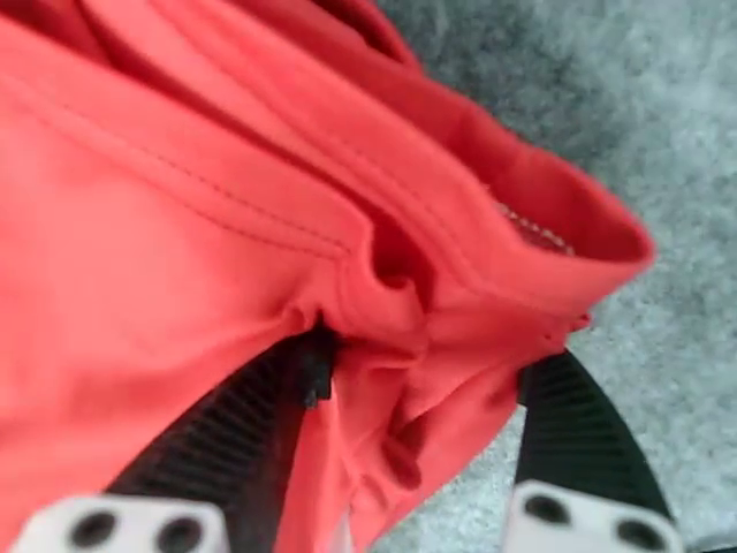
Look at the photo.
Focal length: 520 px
Of the surface at <175, 513> and the surface at <674, 263>, which sits deeper in the scene?

surface at <674, 263>

Of the surface at <616, 440> and the surface at <663, 391>, which sits deeper in the scene?

surface at <663, 391>

Depth of the surface at <607, 173> from the viewer? (Unit: metres)

0.094

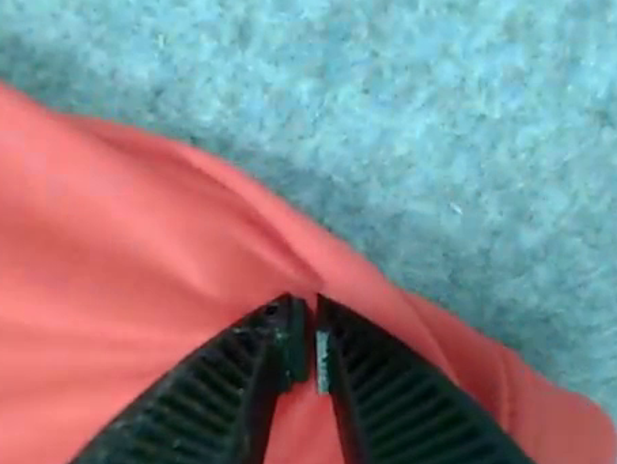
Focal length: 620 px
Depth of the surface at <152, 324> from the viewer? (Unit: metres)

0.117

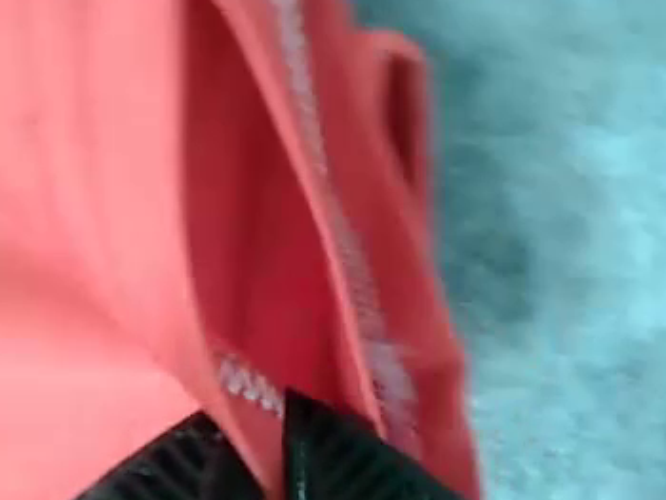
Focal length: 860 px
Depth of the surface at <604, 299> from the viewer? (Unit: metres)

0.174

